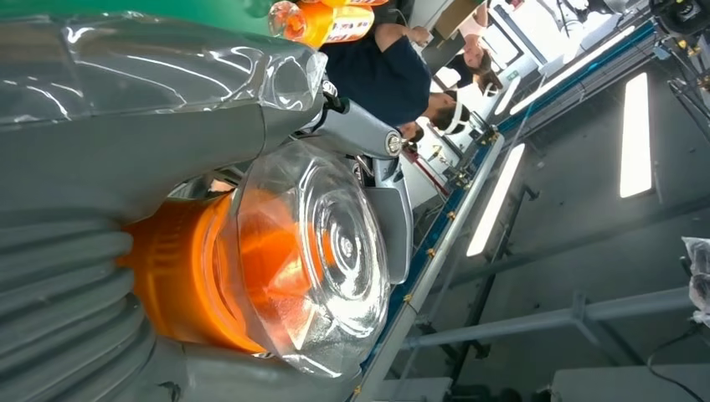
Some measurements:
Check: point (401, 115) nearer than 2 ft to camera? -> no
